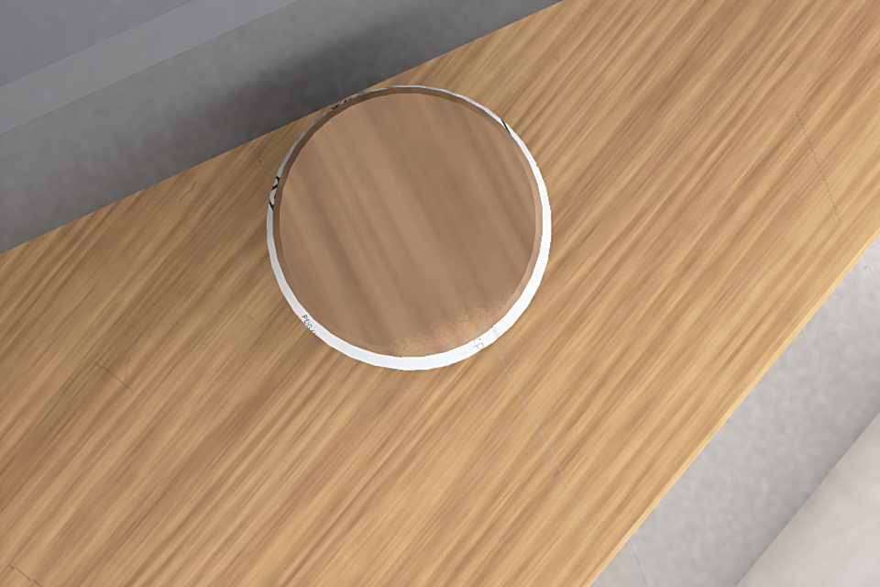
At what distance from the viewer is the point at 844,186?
623 millimetres

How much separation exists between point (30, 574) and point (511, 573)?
0.152 m

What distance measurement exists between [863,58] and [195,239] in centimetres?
22.2

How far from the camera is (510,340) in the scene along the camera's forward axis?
0.621m

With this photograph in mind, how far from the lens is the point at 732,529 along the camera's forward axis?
126.3 centimetres

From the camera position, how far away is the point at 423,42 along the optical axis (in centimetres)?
58.7

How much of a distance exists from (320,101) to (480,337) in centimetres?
11.7

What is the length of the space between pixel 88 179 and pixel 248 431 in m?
0.105

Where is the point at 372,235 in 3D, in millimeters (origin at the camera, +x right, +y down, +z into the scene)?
(-18, -15, 513)

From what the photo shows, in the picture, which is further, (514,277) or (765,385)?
(765,385)

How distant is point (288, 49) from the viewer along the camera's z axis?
19.92 inches

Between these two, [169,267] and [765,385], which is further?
[765,385]

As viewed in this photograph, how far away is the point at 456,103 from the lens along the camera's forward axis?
515 mm

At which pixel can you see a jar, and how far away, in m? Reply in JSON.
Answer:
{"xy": [409, 227], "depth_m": 0.513}

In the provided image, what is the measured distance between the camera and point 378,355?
1.736ft

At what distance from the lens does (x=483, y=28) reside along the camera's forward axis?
610mm

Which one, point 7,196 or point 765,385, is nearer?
point 7,196

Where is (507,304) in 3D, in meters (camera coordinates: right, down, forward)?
(0.018, 0.003, 0.513)
